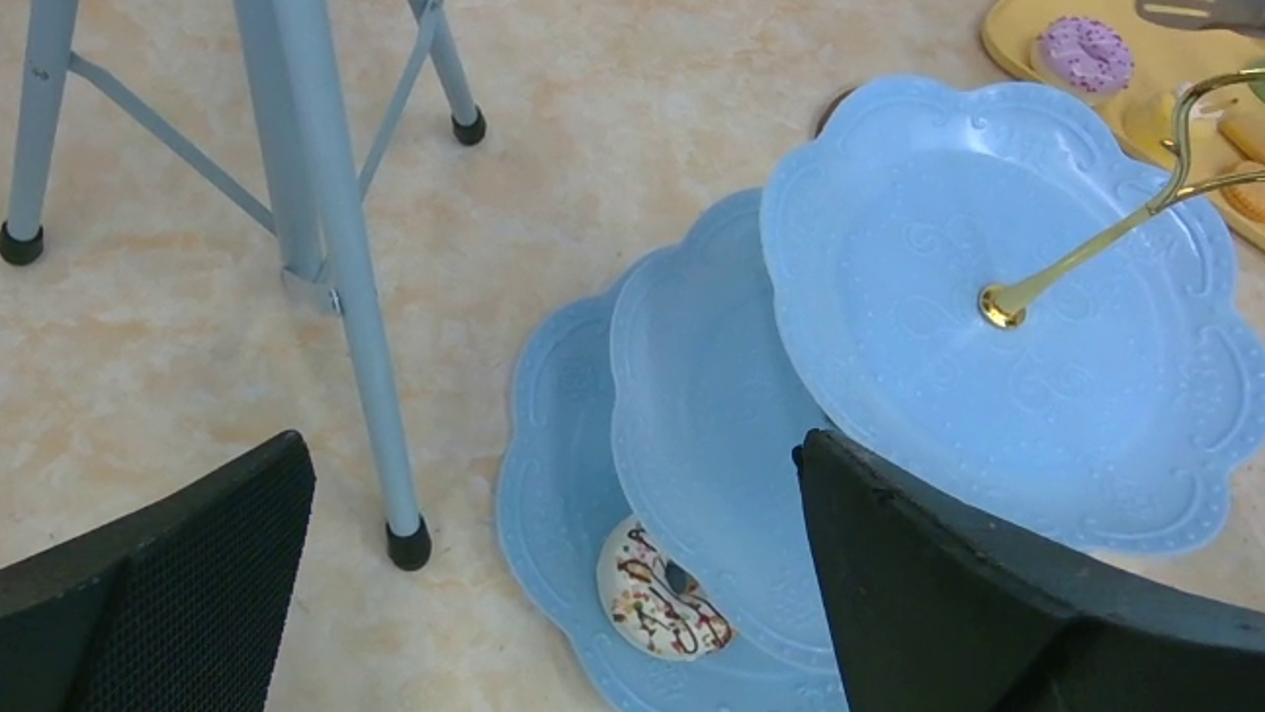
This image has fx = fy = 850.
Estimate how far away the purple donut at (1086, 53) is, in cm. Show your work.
Actual size ~ 6.6 cm
Opposite edges: (1052, 22), (1119, 88)
Apparent size = sqrt((1119 - 1052)**2 + (88 - 22)**2) = 94 px
Distance = focal length * actual size / apparent size = 850 * 6.6 / 94 = 59.7 cm
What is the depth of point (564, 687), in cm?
37.6
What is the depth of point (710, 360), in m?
0.34
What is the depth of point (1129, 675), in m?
0.06
